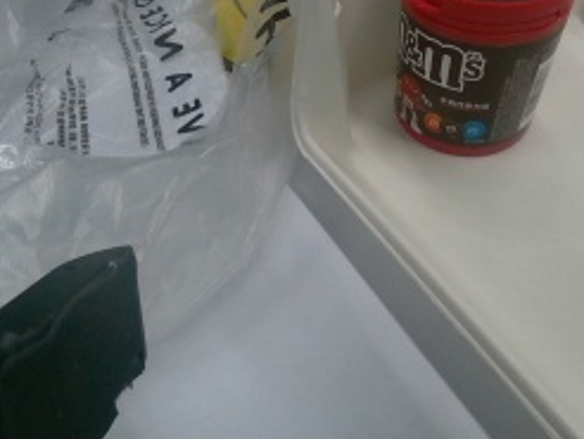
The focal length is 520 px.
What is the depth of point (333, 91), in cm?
20.2
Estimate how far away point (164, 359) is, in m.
0.176
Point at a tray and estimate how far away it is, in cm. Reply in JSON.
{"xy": [580, 245], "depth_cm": 20.2}
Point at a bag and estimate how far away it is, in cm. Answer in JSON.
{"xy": [20, 129], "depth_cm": 23.9}
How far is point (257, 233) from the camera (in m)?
0.182
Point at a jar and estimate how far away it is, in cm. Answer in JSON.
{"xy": [475, 51], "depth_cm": 18.6}
